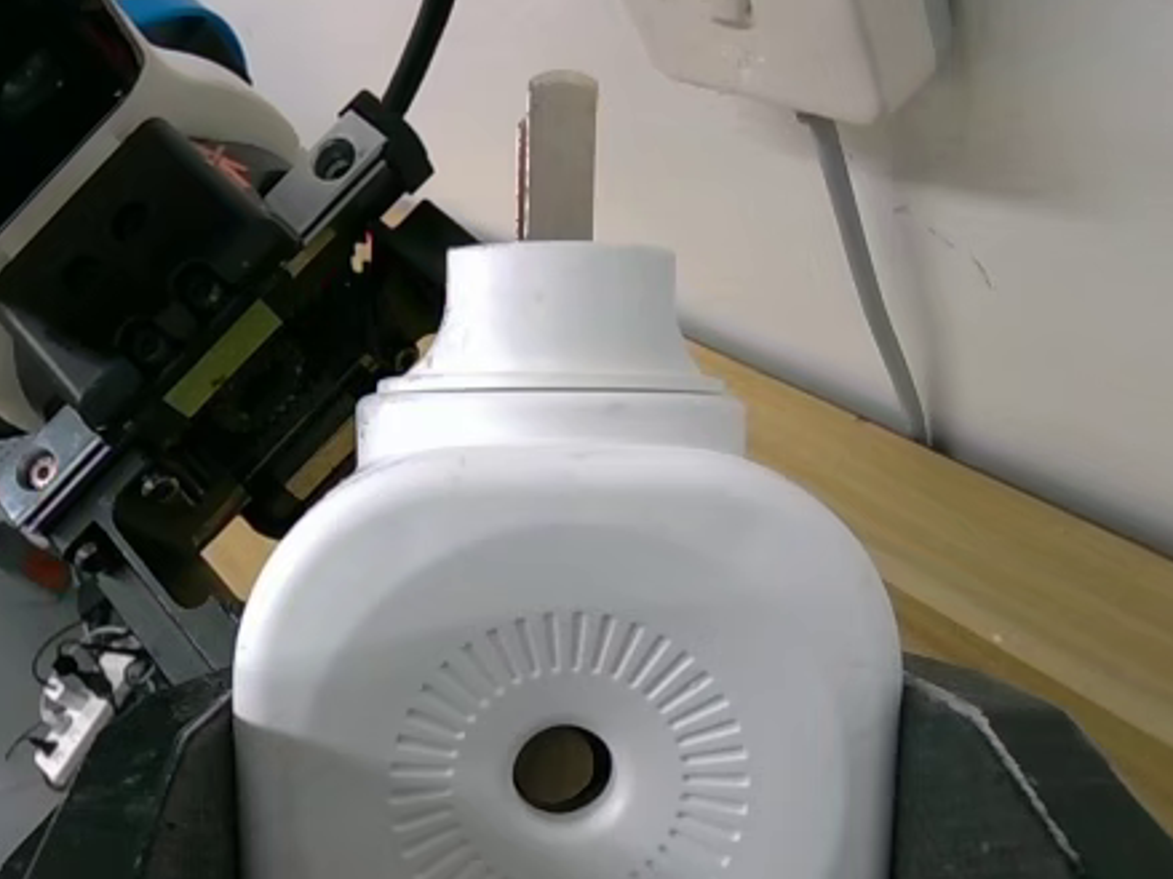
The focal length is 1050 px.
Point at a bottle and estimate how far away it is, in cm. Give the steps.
Location: (567, 674)
Endpoints: (239, 666), (899, 666)
Size in pixels = 899 - 239 = 660 px
True size ≈ 5.5 cm
Depth = focal length × true size / size in pixels = 1050 × 5.5 / 660 = 8.8 cm
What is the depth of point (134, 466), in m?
0.146
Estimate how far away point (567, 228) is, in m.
0.094
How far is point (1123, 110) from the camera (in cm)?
22.7
